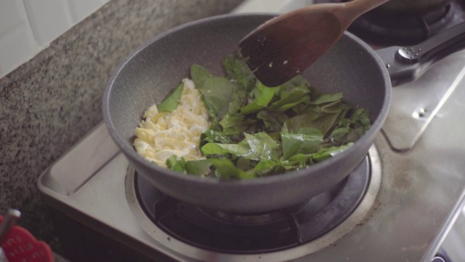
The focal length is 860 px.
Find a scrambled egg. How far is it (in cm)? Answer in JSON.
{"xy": [174, 129], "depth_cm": 77.6}
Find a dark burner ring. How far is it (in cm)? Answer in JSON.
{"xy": [253, 224], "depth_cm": 74.1}
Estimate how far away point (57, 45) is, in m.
0.80
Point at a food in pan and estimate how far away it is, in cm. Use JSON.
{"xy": [247, 125], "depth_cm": 78.7}
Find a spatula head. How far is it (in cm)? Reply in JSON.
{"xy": [289, 44], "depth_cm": 74.9}
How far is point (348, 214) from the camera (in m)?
0.74
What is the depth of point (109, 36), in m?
0.85
